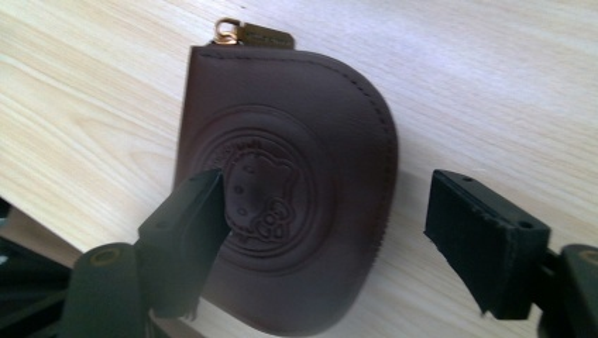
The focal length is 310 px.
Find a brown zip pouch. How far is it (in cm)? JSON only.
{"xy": [287, 123], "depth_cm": 10.3}
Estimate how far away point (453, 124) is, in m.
0.119
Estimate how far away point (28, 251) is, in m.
0.273
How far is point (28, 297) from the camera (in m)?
0.254
